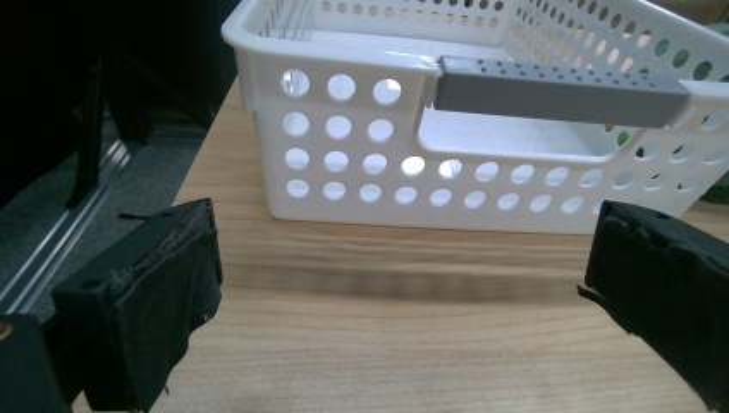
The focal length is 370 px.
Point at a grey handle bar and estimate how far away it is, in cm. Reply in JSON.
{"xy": [557, 92], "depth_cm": 11.4}
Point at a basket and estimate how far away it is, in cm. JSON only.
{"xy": [361, 162], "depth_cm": 14.9}
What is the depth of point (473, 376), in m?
0.122
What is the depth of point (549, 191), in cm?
16.3
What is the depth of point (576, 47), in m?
0.256
